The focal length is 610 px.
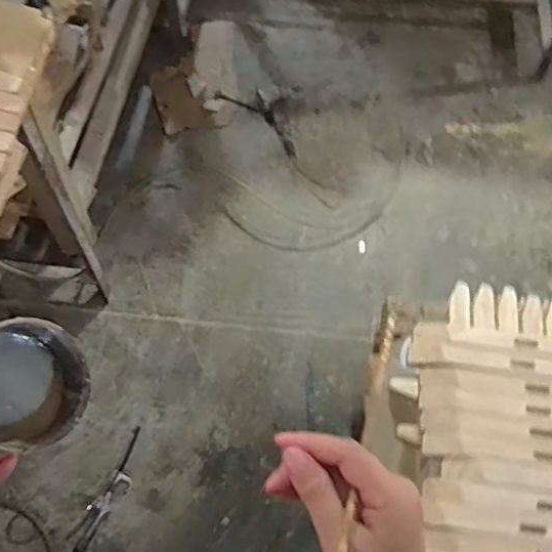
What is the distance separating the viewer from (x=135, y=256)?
1.663m

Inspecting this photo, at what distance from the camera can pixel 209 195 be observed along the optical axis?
1.767 metres

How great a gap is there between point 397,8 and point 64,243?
1.392 metres

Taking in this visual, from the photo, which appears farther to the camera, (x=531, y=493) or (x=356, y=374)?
(x=356, y=374)

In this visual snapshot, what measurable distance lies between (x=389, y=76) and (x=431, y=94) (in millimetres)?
148

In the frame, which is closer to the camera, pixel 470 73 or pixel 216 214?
pixel 216 214

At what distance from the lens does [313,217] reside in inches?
68.96

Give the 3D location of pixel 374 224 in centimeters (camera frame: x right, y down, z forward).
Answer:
(27.7, -14.4, 175.7)

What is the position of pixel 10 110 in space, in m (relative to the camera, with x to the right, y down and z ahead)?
(-0.373, -0.233, 0.848)

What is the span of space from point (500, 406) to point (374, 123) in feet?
3.881

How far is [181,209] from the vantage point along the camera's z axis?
5.829 ft

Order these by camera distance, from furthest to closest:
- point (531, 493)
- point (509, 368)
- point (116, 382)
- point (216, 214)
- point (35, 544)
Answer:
point (216, 214)
point (116, 382)
point (35, 544)
point (509, 368)
point (531, 493)

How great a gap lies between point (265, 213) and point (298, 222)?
97 millimetres

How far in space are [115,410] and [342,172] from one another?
912 millimetres

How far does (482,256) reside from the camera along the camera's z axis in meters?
1.720

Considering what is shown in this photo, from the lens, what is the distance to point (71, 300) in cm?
159.5

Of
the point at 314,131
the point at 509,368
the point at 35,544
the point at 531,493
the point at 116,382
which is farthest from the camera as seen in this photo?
the point at 314,131

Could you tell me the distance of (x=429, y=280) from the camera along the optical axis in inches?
65.64

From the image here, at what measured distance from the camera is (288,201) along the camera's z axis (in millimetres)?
1765

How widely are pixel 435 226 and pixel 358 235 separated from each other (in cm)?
22.4

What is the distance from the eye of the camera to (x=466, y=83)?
6.632 ft

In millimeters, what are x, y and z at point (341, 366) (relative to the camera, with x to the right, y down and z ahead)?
(165, 230, 1550)
